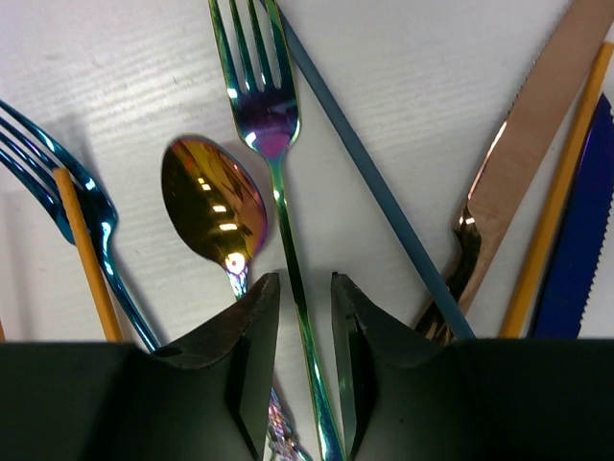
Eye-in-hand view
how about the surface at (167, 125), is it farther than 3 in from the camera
yes
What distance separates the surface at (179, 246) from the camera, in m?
0.148 m or so.
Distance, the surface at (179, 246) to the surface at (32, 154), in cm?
Around 6.3 cm.
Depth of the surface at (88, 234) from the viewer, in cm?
Close to 14.4 cm.
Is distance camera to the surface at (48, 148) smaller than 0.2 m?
yes
